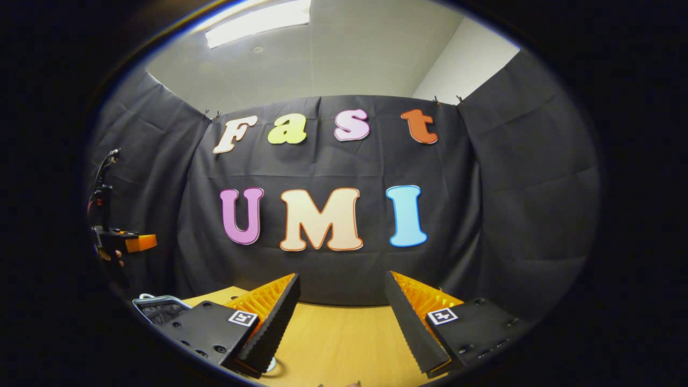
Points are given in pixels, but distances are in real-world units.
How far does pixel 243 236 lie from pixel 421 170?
3.106 ft

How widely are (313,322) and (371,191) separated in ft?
2.32

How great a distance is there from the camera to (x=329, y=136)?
0.85 metres

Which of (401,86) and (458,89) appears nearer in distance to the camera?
(458,89)

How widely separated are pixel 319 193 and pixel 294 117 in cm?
56.8

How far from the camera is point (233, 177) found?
2.575ft

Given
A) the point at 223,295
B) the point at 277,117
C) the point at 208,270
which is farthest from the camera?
the point at 277,117

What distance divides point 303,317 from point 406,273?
50.7 centimetres

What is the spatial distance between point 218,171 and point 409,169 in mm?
1062

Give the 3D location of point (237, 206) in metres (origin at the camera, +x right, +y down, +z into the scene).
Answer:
(-0.533, 0.046, 0.740)

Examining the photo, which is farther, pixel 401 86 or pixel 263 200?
pixel 401 86

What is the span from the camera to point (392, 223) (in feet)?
2.39

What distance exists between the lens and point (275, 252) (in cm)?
69.7

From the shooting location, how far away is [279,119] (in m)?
0.90

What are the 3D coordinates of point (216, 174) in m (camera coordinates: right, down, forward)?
(-0.751, -0.154, 0.791)

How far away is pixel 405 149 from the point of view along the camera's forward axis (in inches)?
31.94

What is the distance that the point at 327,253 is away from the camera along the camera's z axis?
2.292ft

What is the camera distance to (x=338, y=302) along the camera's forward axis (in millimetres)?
661

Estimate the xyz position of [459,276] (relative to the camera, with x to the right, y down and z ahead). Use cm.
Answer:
(61.7, 47.5, 66.7)

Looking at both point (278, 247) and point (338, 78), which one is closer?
point (278, 247)

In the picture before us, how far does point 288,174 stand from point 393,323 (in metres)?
0.90

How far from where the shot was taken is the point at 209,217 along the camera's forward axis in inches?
28.78

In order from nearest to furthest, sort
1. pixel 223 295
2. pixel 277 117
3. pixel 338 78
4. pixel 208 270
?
pixel 223 295 < pixel 208 270 < pixel 277 117 < pixel 338 78
